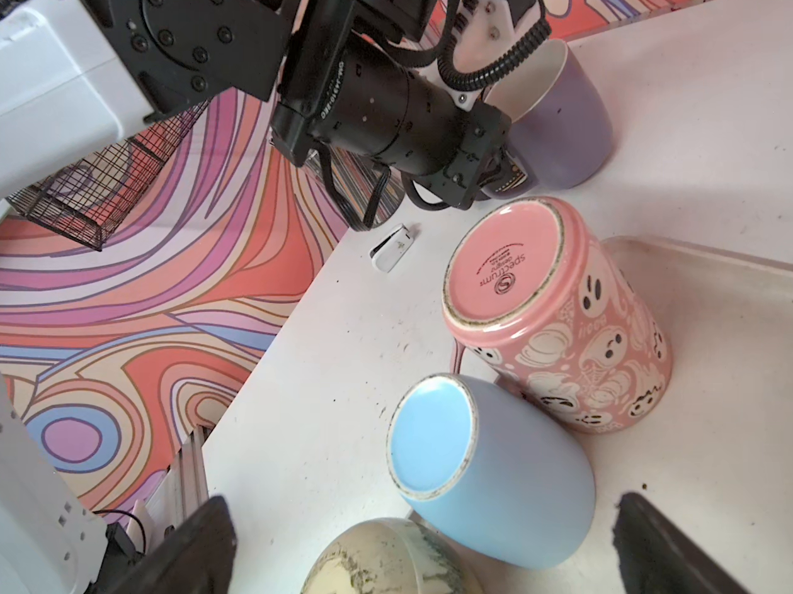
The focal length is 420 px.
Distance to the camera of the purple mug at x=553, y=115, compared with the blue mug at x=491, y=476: farther.
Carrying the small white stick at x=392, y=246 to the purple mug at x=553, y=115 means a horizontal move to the right in the frame.
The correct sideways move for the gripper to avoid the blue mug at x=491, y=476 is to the left.
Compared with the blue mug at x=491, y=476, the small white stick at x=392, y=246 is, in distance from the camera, farther.
